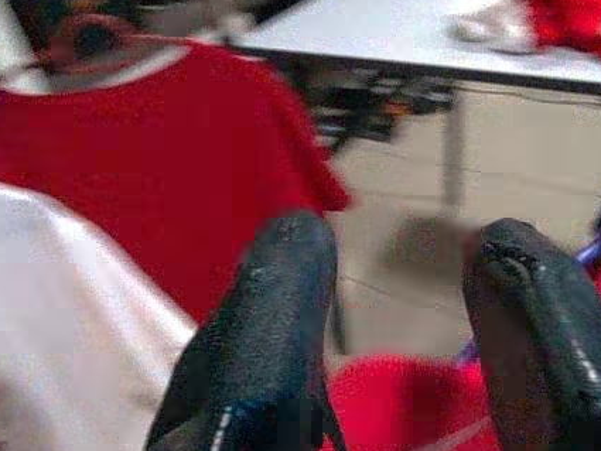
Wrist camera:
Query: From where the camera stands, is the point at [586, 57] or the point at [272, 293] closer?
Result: point at [272, 293]
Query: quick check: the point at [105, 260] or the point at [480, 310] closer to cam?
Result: point at [480, 310]
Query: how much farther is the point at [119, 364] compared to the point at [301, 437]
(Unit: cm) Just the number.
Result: 53.9
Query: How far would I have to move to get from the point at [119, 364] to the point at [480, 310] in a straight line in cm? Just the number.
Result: 57.3
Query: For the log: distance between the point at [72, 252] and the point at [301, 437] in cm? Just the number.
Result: 50.5
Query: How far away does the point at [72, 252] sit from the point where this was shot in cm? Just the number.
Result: 52.8
